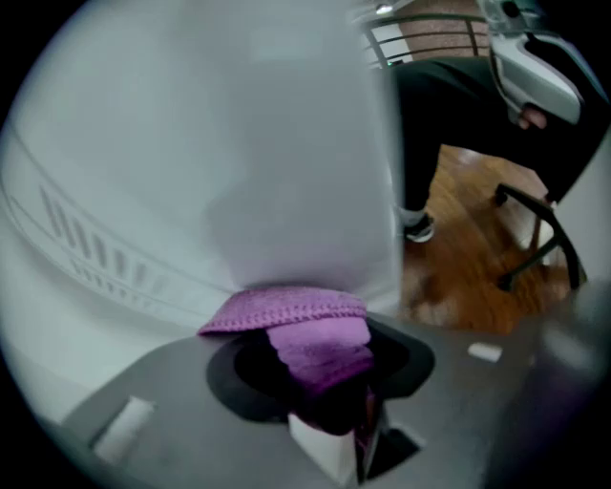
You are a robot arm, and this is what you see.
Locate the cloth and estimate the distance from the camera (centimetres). [310, 334], 6.8 cm
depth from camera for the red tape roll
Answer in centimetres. Not in the image.
